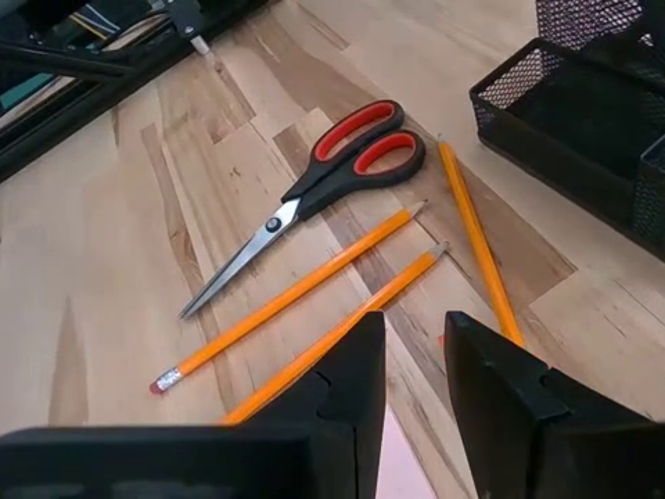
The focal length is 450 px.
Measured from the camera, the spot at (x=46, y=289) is 37.5 cm away.
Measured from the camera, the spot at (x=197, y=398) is 25.5 cm away.
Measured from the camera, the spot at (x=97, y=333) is 32.0 cm away.
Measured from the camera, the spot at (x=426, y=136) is 28.8 cm away.
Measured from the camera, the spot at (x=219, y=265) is 30.6 cm away.
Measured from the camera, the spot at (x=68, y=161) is 48.4 cm away.
